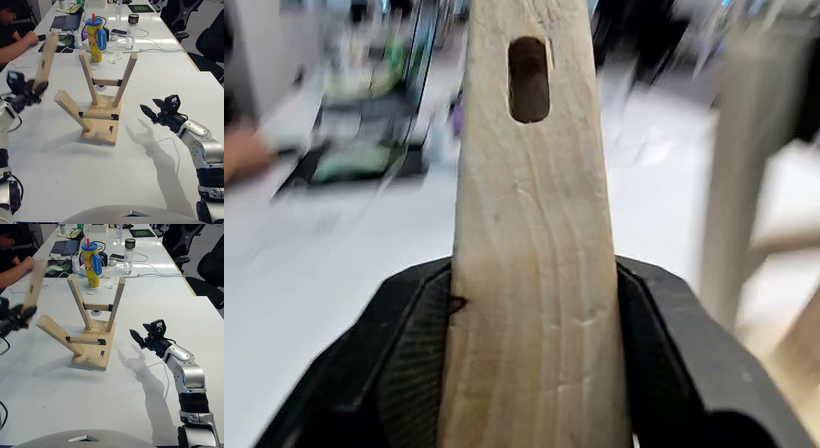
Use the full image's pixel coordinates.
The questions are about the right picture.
Operator: distance camera the point at x=443, y=334
Say it as you would aloud.
Robot: eight centimetres
Operator: Measure the straight-line distance from the point at x=443, y=334 to the leg at x=531, y=196. Say it as you would aloud.
Robot: four centimetres
Operator: Where along the depth axis is the leg at x=531, y=196, counting from the camera? Say it as you would aloud.
Robot: nine centimetres
Operator: what is distance of the point at x=585, y=113 to the camera
Say it as you would aloud.
Robot: nine centimetres
Operator: So how far away from us is the point at x=553, y=331 in this picture? Say it as you would aloud.
Robot: seven centimetres
